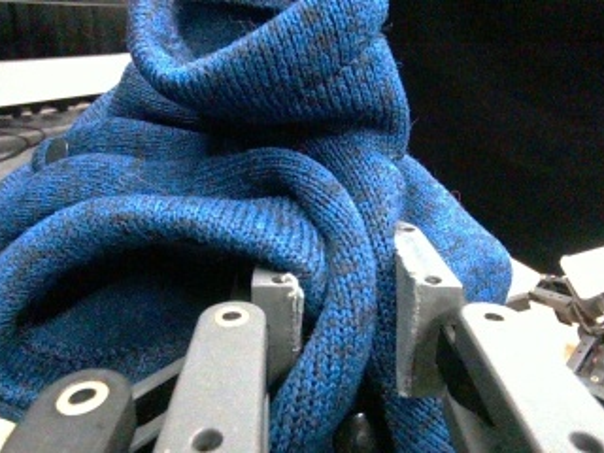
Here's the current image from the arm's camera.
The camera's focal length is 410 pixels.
Compared with point <580, 355>, is the blue knit near <233, 189> closer to the camera? True or false? It may not be in the frame, in which case answer 'not visible'.
true
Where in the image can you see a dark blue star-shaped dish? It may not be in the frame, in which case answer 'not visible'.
not visible
